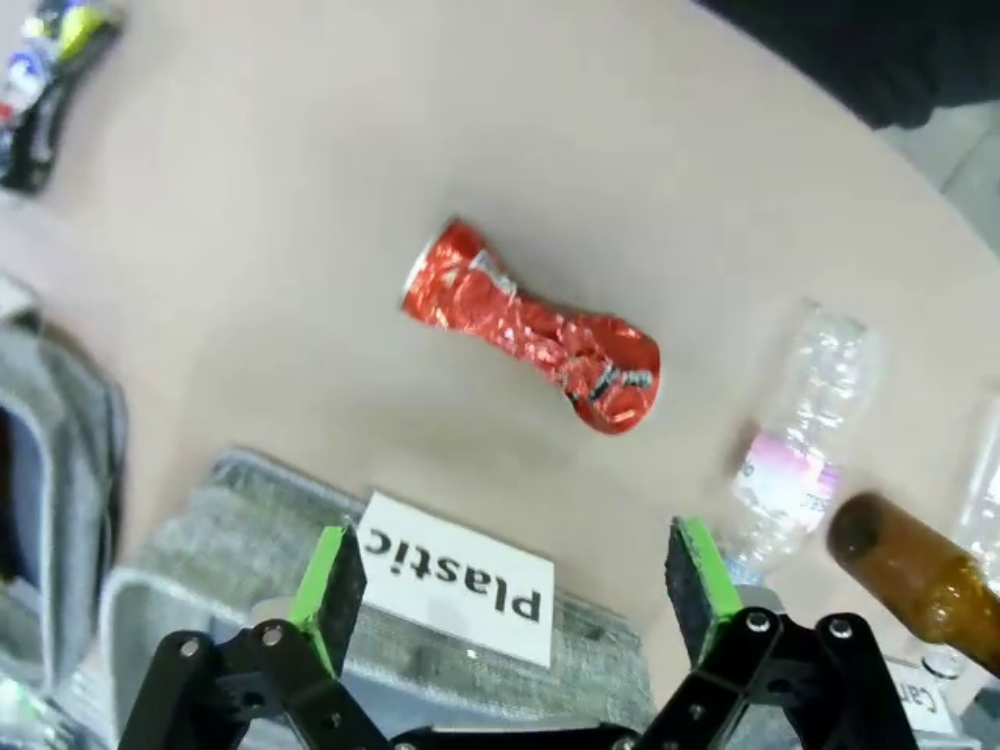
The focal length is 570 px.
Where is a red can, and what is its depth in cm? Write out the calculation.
Location: (532, 332)
Endpoints: (419, 258), (654, 401)
Size in pixels = √((654 − 419)² + (401 − 258)²) = 275 px
Real size ≈ 12.0 cm
Distance = focal length × real size ÷ size in pixels = 570 × 12.0 ÷ 275 = 24.9 cm
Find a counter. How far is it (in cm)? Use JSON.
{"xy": [264, 188], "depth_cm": 27.1}
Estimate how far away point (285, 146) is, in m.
0.267
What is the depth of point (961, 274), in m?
0.285
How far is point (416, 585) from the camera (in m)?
0.258
